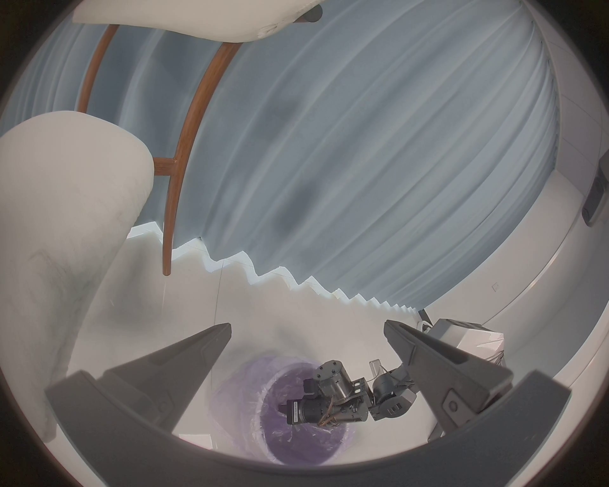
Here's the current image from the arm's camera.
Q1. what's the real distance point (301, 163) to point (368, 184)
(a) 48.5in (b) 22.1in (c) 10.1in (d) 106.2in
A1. (c) 10.1in

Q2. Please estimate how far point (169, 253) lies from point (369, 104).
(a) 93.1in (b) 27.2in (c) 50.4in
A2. (b) 27.2in

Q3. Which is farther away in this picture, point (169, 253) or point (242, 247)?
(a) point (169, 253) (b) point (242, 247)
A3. (b) point (242, 247)

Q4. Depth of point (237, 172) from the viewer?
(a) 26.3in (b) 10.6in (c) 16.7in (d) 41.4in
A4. (c) 16.7in

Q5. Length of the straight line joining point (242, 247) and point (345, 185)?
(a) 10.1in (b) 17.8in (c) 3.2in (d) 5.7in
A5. (b) 17.8in

